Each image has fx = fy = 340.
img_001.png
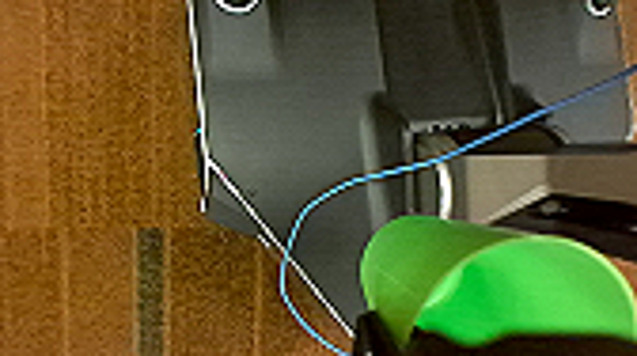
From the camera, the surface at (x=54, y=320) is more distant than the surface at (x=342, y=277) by 234 millimetres.
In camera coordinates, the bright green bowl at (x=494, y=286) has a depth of 174 millimetres.
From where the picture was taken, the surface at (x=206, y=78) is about 383 millimetres away.
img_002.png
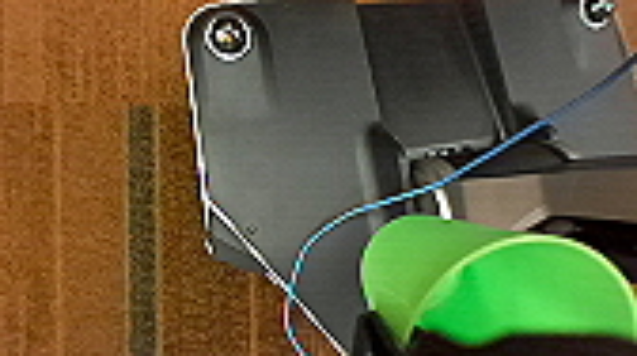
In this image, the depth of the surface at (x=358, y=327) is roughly 132 millimetres.
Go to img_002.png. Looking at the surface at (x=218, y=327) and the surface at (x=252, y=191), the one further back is the surface at (x=218, y=327).
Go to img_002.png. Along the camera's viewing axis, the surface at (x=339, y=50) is 430 millimetres out.
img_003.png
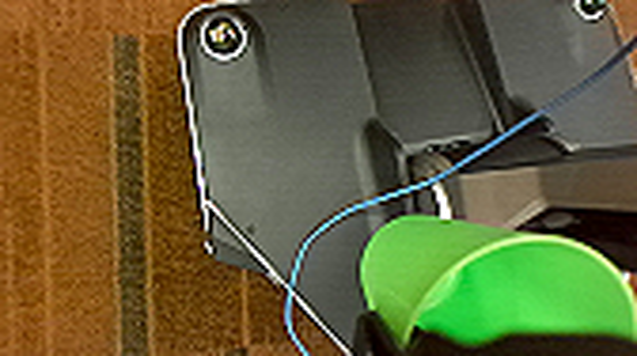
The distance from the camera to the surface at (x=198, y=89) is 409 millimetres.
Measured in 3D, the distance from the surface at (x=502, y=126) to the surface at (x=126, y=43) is 674 millimetres.
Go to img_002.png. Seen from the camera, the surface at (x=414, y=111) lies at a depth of 451 millimetres.
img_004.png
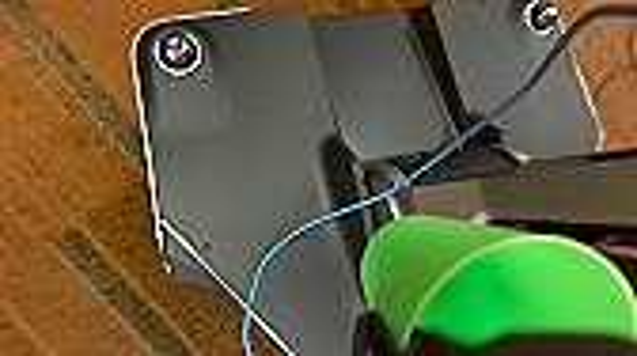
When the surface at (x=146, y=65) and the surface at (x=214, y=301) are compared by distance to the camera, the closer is the surface at (x=146, y=65).
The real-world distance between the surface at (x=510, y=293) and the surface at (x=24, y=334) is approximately 782 millimetres.
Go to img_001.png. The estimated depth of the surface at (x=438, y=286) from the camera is 119 millimetres.
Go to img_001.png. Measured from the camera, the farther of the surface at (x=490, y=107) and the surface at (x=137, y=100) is the surface at (x=137, y=100).
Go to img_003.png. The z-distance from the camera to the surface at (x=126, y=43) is 656 millimetres.
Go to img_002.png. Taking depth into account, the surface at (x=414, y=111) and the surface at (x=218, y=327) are 549 millimetres apart.
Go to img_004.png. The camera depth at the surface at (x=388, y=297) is 144 millimetres.
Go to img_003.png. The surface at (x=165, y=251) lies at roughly 663 millimetres from the camera.
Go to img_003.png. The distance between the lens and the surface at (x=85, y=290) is 639 millimetres.
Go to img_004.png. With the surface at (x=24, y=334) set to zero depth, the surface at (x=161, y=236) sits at -221 millimetres.
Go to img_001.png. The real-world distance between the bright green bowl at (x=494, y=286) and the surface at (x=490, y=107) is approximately 384 millimetres.
